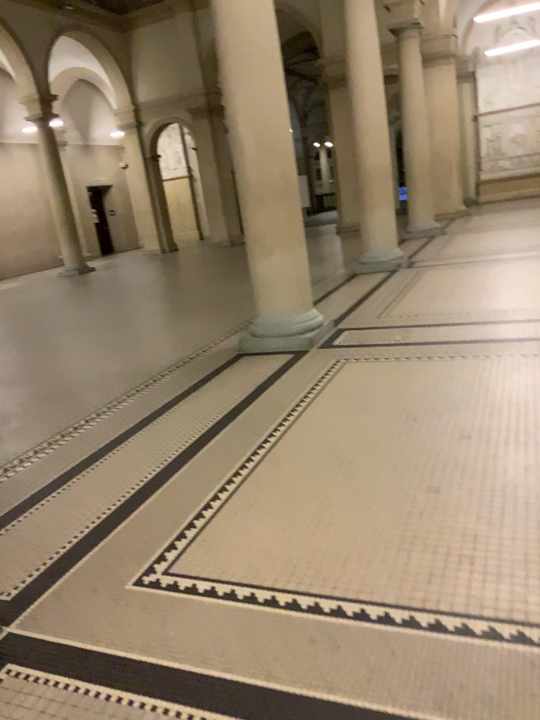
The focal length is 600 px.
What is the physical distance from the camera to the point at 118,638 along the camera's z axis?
1981 millimetres

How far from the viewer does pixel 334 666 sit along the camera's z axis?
68.0 inches

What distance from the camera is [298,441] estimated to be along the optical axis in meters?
3.29

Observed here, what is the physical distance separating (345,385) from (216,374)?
1192 mm

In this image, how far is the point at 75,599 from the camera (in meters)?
2.21

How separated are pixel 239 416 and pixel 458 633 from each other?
220 centimetres

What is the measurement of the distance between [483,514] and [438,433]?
0.81 metres

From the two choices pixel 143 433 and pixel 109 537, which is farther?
pixel 143 433

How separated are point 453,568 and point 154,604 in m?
1.05

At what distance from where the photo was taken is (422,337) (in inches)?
191

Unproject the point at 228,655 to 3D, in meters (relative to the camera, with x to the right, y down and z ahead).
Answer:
(-0.13, 0.93, 1.83)

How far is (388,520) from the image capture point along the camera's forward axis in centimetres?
242

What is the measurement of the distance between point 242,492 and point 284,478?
22 centimetres

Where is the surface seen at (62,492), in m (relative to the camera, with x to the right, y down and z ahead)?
(-1.07, 0.73, 3.11)

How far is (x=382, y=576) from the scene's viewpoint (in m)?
2.08

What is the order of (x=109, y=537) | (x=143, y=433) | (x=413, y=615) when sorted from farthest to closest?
(x=143, y=433)
(x=109, y=537)
(x=413, y=615)

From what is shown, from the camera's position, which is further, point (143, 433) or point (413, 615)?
point (143, 433)

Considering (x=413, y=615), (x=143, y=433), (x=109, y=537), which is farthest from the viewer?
(x=143, y=433)

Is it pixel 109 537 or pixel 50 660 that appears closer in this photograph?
pixel 50 660

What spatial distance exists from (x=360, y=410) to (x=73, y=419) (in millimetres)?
2048

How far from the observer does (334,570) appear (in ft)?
7.07

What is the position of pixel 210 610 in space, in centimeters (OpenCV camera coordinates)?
(-20, 88, 205)

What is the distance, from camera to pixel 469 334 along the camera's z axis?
15.5 feet
